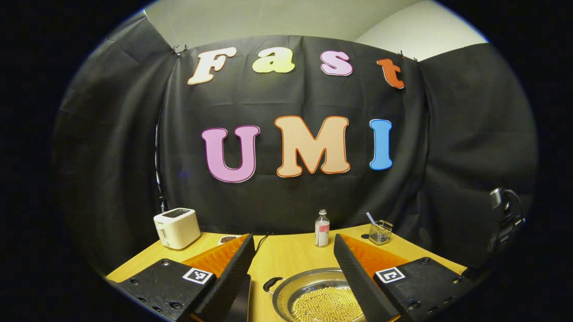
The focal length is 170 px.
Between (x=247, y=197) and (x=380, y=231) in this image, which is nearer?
(x=380, y=231)

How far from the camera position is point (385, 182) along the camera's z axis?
0.756m

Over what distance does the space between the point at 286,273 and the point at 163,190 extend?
79.8 centimetres

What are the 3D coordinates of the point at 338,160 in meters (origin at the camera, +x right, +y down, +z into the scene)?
(0.241, -0.003, 0.747)

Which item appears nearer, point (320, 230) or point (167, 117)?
point (320, 230)

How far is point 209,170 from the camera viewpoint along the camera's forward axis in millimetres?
768

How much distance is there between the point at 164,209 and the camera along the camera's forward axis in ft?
2.381

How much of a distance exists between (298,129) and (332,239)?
0.612 m

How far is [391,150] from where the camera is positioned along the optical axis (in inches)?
29.11

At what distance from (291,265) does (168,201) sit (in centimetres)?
75.6

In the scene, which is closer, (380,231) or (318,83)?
(380,231)

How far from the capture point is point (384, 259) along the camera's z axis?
8.4 centimetres

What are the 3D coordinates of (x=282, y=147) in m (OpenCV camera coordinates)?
(-0.017, -0.073, 0.755)

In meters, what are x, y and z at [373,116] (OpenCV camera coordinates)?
(0.436, -0.258, 0.727)

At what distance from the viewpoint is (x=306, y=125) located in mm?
742

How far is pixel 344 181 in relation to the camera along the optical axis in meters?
0.765

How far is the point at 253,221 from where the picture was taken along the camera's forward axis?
78.5cm

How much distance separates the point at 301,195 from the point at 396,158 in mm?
555

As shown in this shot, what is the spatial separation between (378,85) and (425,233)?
1094mm

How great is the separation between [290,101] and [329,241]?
2.525 ft

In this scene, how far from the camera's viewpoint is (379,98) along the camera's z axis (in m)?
0.715
